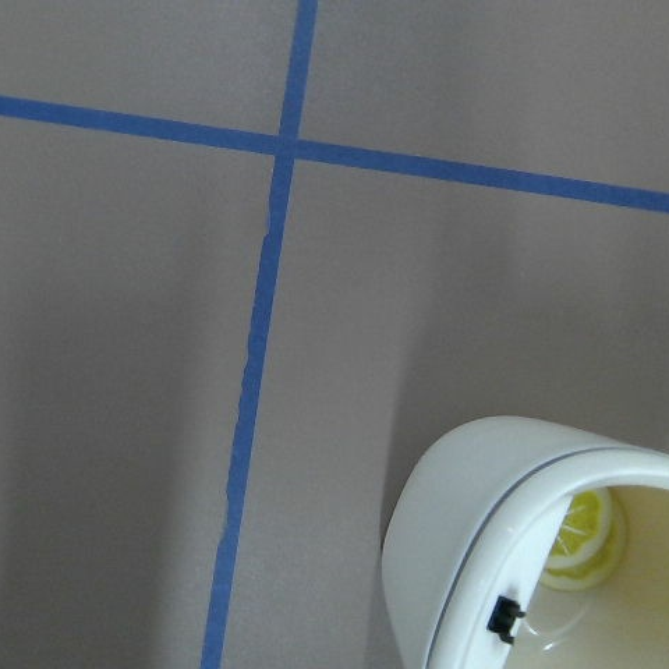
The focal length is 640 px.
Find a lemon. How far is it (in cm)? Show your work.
Position in the image: (588, 544)
Opposite edges: (571, 590), (611, 493)
Span in pixels = √((611 − 571)² + (590 − 493)²) = 105 px
True span ≈ 5.4 cm
Depth = focal length × true span ÷ span in pixels = 640 × 5.4 ÷ 105 = 32.9 cm
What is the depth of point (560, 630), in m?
0.328
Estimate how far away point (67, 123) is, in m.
0.329
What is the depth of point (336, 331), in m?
0.332
